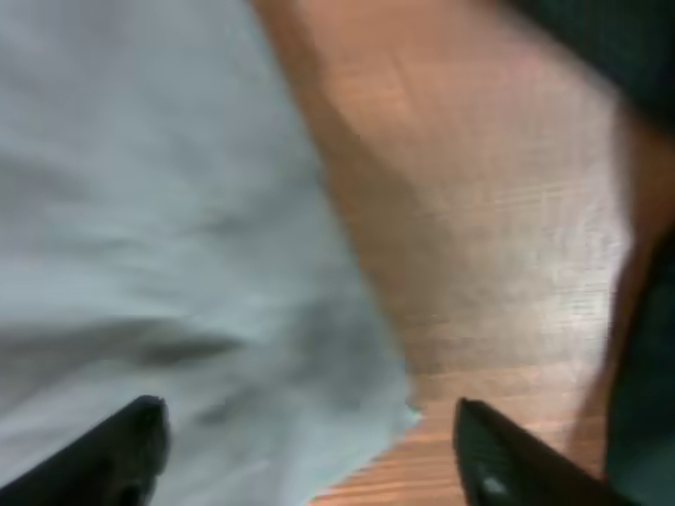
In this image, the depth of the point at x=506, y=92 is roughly 5.0 inches.
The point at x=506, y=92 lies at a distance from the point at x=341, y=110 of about 1.8 inches.
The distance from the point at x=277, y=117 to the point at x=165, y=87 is 1.3 inches.
